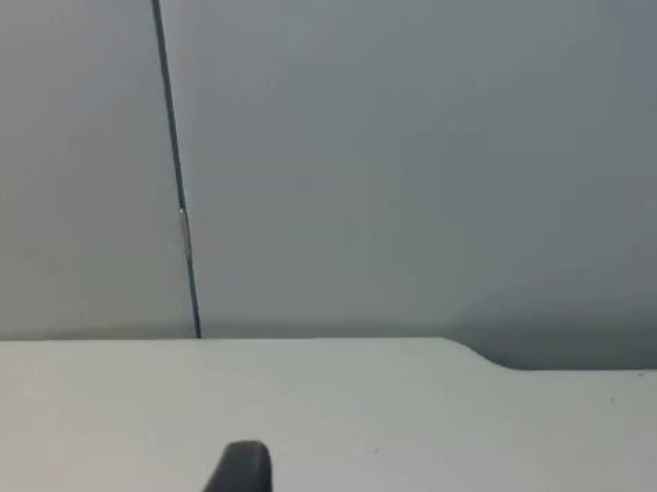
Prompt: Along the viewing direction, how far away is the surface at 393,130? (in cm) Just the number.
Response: 50.7

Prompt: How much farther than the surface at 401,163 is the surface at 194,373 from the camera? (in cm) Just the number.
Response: 10.3

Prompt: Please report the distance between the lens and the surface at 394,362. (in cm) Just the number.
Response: 64.6

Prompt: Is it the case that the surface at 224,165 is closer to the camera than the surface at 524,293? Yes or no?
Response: Yes

